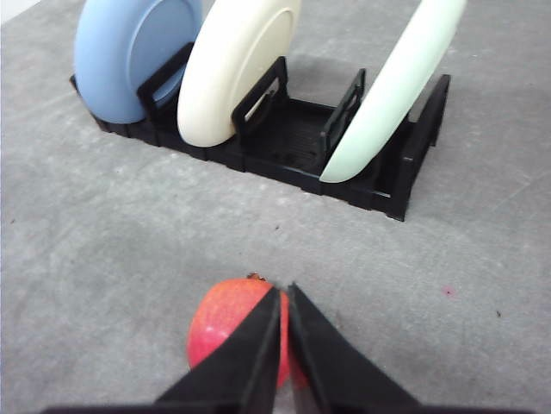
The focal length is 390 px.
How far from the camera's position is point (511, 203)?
352 mm

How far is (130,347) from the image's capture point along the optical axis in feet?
1.040

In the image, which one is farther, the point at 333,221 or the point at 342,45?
the point at 342,45

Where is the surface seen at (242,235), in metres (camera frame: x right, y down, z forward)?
(-0.039, 0.028, 0.371)

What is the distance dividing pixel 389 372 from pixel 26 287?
33.2cm

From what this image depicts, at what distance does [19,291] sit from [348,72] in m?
0.440

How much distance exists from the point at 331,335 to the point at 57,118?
0.565 m

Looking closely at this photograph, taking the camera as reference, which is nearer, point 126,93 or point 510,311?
point 510,311

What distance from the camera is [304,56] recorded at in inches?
21.50

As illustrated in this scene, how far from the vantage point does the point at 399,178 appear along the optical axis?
321 mm

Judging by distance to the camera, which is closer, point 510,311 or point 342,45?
point 510,311

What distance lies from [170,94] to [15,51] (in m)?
0.406

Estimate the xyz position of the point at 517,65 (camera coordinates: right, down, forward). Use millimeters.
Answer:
(282, -168, 470)

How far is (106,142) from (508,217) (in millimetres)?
450

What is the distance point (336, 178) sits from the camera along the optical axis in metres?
0.315

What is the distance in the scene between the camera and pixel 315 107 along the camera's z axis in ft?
1.472

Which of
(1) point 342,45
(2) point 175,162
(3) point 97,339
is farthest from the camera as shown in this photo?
(1) point 342,45

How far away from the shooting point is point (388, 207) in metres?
0.354

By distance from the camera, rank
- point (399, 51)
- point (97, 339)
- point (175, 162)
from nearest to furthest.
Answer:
1. point (399, 51)
2. point (97, 339)
3. point (175, 162)

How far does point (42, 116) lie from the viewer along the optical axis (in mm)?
541

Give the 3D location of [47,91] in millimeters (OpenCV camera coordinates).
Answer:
(-348, -169, 578)

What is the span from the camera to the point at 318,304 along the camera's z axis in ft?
1.042

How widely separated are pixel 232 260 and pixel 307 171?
0.371 feet
